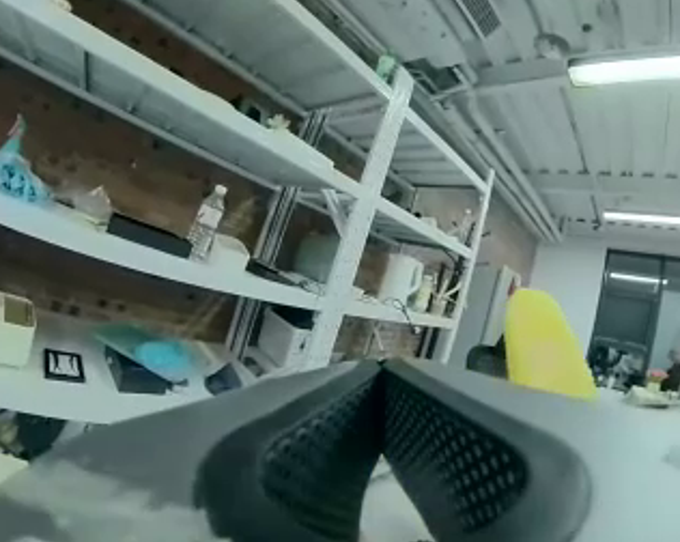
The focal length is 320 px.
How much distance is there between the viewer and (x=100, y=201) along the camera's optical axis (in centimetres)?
85.7

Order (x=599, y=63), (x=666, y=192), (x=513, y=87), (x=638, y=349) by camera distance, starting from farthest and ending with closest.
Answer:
(x=638, y=349)
(x=666, y=192)
(x=513, y=87)
(x=599, y=63)

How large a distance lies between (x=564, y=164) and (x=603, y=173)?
429mm

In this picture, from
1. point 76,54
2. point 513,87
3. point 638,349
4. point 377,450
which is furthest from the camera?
point 638,349

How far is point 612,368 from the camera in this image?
3.60 meters

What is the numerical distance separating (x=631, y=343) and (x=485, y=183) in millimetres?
3869

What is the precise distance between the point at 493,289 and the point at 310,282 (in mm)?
1614

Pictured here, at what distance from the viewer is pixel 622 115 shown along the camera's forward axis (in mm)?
1748

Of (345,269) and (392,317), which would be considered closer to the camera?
(345,269)

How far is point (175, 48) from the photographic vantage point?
1.09 m

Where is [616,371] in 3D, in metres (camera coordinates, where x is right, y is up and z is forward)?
(3.601, -1.546, 3.564)

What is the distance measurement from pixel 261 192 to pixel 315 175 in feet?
2.06

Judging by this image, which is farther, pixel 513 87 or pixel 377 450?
pixel 513 87

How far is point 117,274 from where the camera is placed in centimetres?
121.2

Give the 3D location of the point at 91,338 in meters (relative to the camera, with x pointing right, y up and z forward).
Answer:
(-0.841, -0.267, 1.001)

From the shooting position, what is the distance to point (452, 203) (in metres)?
2.65

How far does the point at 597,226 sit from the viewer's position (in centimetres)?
371.1

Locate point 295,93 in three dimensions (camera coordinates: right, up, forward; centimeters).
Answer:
(-22.1, 81.9, 136.2)

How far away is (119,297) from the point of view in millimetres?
1235

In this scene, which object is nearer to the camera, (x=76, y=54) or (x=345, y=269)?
(x=76, y=54)

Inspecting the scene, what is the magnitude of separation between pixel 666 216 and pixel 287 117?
11.937 ft

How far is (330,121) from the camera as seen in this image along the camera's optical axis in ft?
5.09

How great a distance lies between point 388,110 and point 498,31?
1253mm
